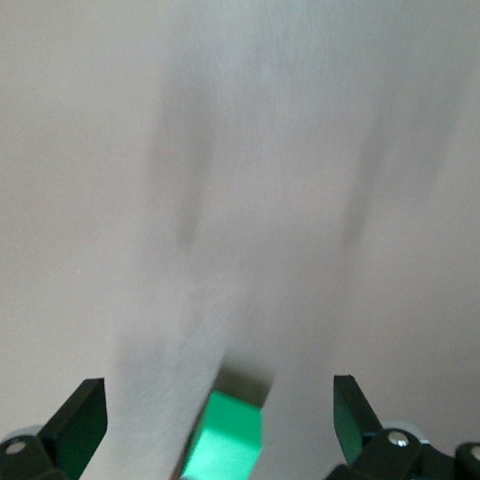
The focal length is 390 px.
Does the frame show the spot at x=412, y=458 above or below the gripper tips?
Below
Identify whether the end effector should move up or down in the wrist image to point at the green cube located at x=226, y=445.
Down
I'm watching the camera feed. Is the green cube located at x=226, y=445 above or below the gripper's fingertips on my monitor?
Below
